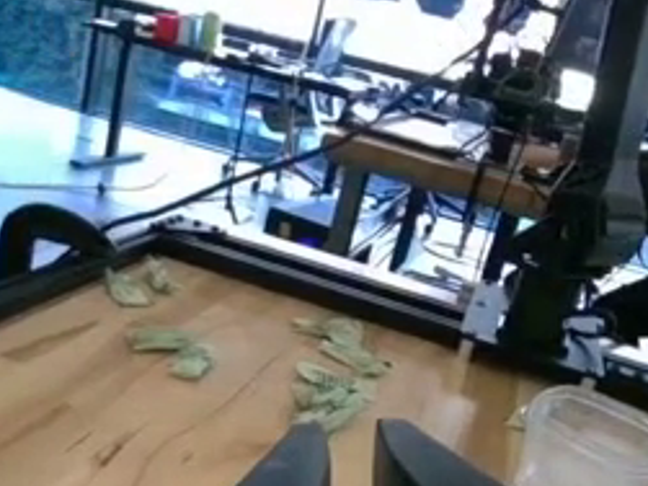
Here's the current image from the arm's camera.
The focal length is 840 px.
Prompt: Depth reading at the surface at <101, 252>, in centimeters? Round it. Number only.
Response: 71

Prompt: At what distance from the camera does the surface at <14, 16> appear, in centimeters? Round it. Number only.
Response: 440

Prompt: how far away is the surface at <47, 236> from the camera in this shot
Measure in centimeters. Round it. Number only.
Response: 70

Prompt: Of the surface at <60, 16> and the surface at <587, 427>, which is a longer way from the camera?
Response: surface at <60, 16>

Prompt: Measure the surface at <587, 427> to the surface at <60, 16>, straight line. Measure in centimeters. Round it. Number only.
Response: 427

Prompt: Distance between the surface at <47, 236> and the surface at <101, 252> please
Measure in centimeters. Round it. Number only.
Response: 5

